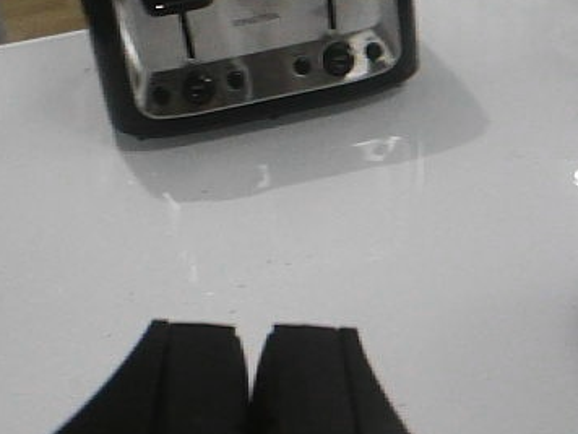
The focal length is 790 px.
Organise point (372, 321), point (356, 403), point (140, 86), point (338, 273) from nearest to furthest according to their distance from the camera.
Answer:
1. point (356, 403)
2. point (372, 321)
3. point (338, 273)
4. point (140, 86)

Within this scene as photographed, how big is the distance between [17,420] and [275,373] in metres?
0.364

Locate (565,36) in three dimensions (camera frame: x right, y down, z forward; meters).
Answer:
(0.246, -0.161, 0.721)

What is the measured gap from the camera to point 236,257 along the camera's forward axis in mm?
520

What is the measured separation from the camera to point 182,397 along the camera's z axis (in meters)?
0.098

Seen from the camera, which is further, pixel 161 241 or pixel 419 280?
pixel 161 241

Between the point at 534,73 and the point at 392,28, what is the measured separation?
0.431ft

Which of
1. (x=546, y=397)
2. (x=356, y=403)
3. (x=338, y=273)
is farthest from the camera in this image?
(x=338, y=273)

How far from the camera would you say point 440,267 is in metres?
0.488

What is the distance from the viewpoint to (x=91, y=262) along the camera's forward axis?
1.751 ft

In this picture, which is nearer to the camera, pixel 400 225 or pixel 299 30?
pixel 400 225

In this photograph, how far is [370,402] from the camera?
10.0cm

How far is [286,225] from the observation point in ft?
1.775

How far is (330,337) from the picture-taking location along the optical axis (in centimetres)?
11.6

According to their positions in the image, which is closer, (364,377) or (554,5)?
(364,377)

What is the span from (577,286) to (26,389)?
0.316 metres

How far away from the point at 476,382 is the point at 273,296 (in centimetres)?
13.1

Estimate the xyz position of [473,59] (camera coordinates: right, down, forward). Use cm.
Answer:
(16.2, -13.9, 70.7)

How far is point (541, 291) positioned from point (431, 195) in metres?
0.113

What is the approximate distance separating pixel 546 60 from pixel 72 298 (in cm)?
44.2

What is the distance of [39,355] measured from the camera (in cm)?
46.6

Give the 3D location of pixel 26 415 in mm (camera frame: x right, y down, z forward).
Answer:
(-142, 107, 430)

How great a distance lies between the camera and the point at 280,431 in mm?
92
